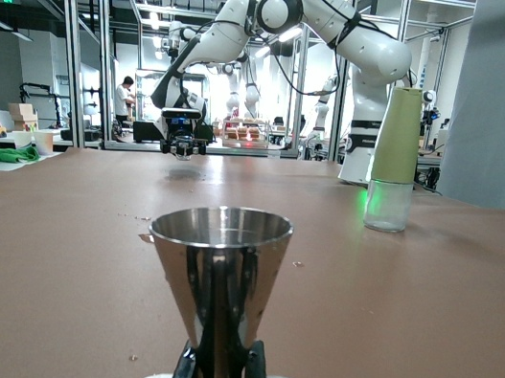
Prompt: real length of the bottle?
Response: 22.8 centimeters

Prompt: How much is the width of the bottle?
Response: 6.6 centimeters

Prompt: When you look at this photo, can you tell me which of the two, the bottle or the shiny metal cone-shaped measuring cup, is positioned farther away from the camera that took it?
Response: the bottle

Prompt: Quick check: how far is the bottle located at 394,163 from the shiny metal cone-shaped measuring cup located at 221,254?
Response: 56.9 centimeters

